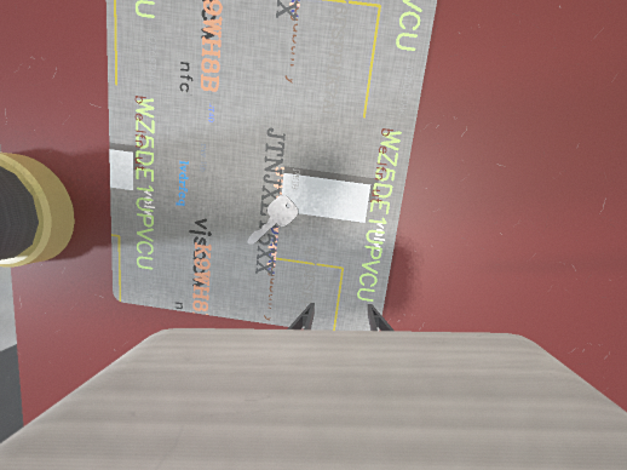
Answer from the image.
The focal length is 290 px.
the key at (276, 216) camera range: 23.1 cm.
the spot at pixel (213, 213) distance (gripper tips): 13.6 cm.
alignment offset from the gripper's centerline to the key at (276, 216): 5.1 cm left and 5.1 cm up.
